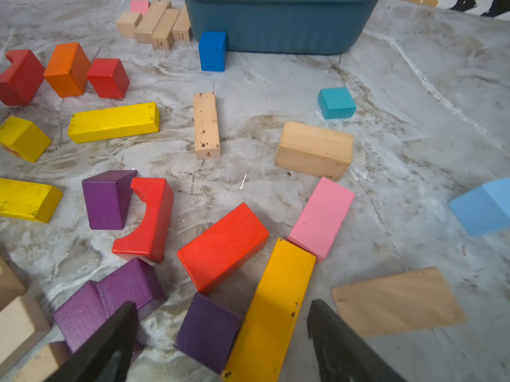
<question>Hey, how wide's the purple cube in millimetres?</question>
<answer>31 mm.</answer>
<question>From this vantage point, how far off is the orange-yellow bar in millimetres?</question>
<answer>142 mm.</answer>
